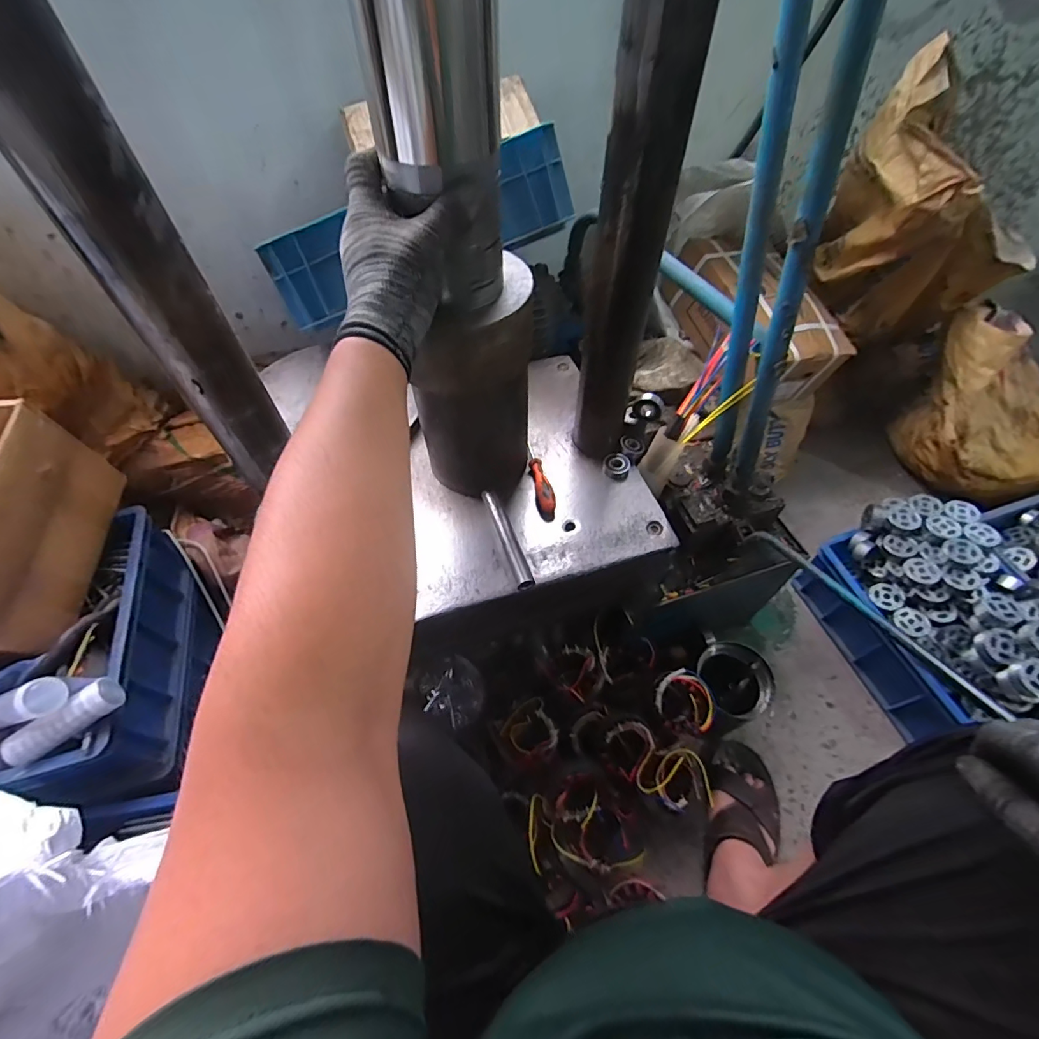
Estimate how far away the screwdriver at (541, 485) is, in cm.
62.9
